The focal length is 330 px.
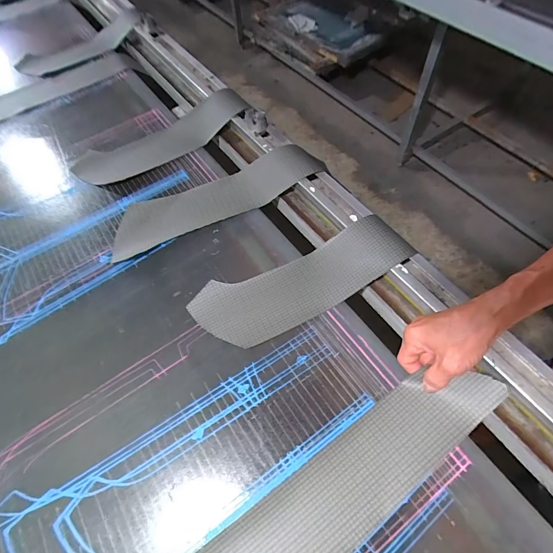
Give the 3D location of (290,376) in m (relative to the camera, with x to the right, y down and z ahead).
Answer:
(0.017, 0.125, 0.416)

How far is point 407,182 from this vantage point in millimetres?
1419

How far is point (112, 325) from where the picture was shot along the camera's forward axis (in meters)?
0.459

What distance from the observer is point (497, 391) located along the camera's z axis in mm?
356

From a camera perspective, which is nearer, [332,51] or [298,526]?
[298,526]

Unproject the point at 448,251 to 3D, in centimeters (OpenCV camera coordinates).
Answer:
(65.3, -9.4, 126.8)

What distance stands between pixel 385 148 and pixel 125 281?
53.79 inches

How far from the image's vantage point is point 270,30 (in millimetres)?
2352

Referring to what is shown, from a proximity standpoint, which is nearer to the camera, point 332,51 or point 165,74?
point 165,74

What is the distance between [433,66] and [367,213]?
34.67 inches

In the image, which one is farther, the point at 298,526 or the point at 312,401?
the point at 312,401

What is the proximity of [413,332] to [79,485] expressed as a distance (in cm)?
40.6

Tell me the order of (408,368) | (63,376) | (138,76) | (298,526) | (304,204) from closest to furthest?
1. (298,526)
2. (408,368)
3. (63,376)
4. (304,204)
5. (138,76)

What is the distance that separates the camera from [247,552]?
333 mm

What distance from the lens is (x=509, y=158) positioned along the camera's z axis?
1.392m

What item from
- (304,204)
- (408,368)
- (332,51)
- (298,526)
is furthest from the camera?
(332,51)

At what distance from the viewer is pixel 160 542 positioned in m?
0.342

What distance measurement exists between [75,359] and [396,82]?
1773 millimetres

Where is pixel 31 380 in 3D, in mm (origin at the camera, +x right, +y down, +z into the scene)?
(-314, 133, 427)

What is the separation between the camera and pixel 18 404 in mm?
414

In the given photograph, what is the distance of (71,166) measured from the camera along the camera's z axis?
634mm

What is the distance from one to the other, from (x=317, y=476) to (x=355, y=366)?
13.1cm

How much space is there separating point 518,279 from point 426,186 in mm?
1178
